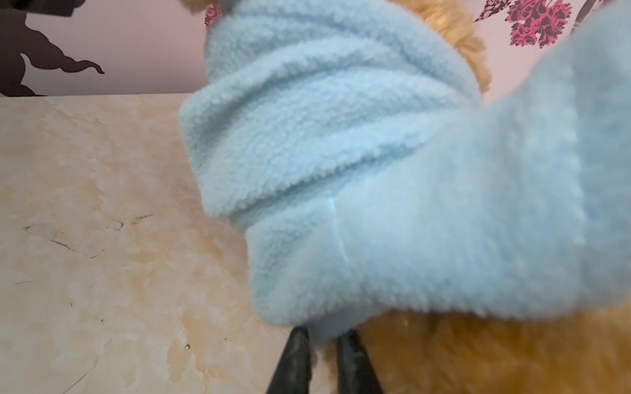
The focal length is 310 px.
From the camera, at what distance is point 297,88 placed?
0.075 metres

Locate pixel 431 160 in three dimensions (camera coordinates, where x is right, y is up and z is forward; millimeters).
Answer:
(25, 8, 67)

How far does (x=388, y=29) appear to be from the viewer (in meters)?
0.075

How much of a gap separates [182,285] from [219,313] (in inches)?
1.66

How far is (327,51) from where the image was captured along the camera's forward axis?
7.3 centimetres

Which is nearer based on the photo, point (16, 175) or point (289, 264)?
point (289, 264)

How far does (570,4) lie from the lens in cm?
43.0

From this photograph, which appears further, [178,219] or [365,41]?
[178,219]

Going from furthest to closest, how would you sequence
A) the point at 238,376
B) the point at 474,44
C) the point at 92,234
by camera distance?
the point at 92,234 → the point at 238,376 → the point at 474,44

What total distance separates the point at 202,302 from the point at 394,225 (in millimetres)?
259

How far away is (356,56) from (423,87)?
19mm

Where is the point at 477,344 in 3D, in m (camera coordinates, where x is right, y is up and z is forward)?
(0.036, -0.030, 0.073)

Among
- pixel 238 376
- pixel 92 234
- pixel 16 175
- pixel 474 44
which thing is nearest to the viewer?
pixel 474 44

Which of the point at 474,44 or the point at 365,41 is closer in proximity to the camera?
the point at 365,41

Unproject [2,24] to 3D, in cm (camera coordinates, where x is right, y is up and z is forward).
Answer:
(-44.1, 23.0, 42.8)

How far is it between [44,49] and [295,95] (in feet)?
1.991

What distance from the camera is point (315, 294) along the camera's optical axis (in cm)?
7.8

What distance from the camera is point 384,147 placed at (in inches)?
2.86

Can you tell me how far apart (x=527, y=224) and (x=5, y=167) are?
45.6 cm

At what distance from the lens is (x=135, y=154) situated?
41.1cm

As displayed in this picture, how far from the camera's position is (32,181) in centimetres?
33.1

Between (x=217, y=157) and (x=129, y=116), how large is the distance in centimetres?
47.5

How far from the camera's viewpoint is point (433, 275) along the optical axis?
61 millimetres
